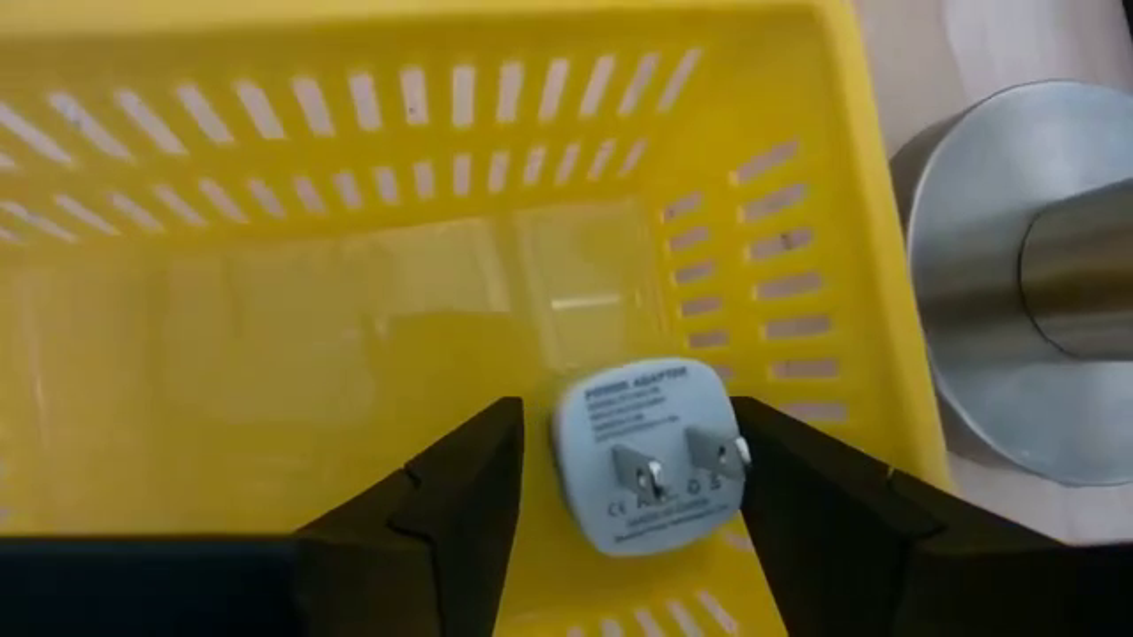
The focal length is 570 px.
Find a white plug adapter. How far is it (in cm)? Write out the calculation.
Position in the image: (641, 450)
Edge pixels: (620, 366), (680, 546)
Span in pixels = √((680 - 620)² + (546 - 366)²) = 190 px
Physical span ≈ 2.6 cm
Distance from the camera = focal length × physical span / span in pixels = 570 × 2.6 / 190 = 7.8 cm
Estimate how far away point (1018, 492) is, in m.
0.139
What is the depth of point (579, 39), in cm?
7.4
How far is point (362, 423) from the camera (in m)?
0.107
